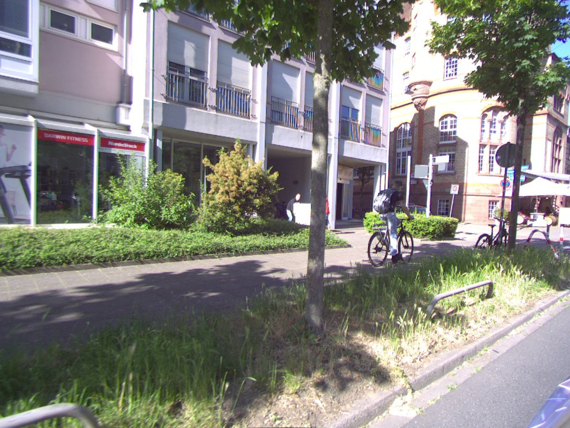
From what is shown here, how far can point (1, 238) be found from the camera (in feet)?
17.8

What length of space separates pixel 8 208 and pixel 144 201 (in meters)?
3.27

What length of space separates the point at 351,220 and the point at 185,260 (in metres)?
13.6

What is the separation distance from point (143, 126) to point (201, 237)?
4907mm

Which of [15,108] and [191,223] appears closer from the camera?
[191,223]

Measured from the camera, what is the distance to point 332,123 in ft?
10.8

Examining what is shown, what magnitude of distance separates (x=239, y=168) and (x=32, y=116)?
628 centimetres

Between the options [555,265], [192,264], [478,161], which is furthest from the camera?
[478,161]

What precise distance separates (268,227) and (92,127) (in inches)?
251

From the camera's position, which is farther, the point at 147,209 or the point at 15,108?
the point at 15,108

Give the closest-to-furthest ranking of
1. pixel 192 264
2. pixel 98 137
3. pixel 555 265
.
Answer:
pixel 192 264 → pixel 555 265 → pixel 98 137

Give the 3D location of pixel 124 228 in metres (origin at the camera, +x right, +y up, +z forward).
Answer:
(-3.23, -0.27, 7.13)

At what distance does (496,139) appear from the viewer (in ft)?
95.8

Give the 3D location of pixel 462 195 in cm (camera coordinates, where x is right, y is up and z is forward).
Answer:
(1468, 150, 2927)

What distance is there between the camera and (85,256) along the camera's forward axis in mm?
5825

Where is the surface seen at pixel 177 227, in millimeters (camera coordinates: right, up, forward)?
(-2785, -324, 9201)

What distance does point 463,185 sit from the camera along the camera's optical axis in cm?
2920

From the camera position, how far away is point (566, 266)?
7.55m

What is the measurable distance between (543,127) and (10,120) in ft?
141

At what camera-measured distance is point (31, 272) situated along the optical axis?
5.29 m

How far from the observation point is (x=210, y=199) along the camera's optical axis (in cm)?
793

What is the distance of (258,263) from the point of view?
6.86 meters

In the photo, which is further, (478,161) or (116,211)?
(478,161)
